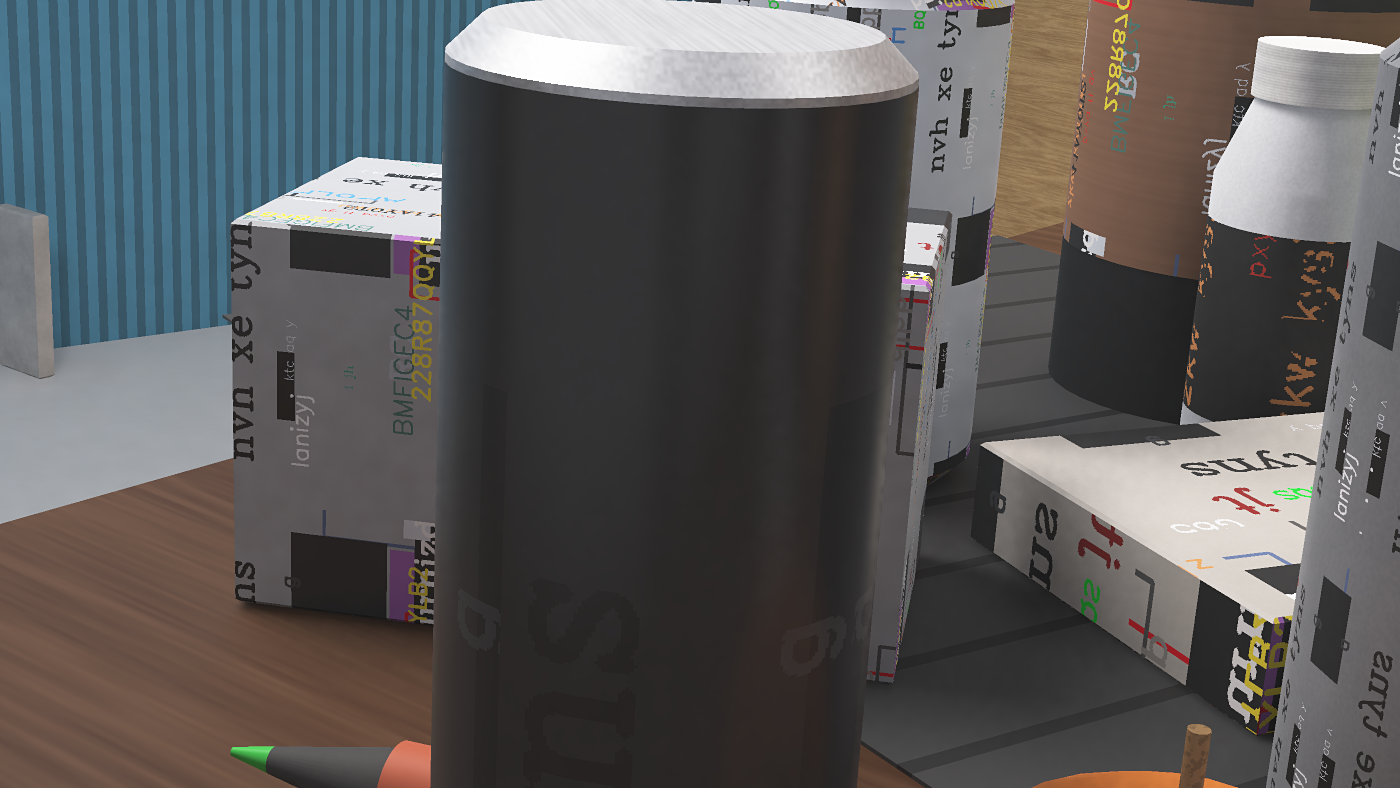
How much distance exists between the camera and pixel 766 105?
202mm

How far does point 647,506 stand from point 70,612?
8.27 inches

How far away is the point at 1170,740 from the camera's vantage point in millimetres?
359

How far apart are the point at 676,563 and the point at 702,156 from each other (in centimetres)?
4.4

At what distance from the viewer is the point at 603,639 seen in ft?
0.717

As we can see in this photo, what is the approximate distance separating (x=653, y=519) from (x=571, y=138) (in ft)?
0.135

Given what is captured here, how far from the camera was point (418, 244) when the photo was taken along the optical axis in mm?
365

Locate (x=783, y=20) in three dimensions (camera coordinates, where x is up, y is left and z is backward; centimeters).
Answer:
(4.3, -1.0, -23.3)

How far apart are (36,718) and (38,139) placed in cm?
341.7

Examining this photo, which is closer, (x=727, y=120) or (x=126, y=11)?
(x=727, y=120)

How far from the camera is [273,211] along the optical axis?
0.379m

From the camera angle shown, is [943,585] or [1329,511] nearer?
[1329,511]

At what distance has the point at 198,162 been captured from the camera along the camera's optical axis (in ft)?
12.337

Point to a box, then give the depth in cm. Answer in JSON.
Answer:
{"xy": [1167, 542], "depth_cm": 38.8}

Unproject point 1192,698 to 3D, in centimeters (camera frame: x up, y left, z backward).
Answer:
(-5.7, -9.2, -37.6)

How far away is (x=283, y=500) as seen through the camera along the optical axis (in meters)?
0.385

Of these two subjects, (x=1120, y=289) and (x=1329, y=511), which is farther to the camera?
(x=1120, y=289)

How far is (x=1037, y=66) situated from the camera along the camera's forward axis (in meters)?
4.218
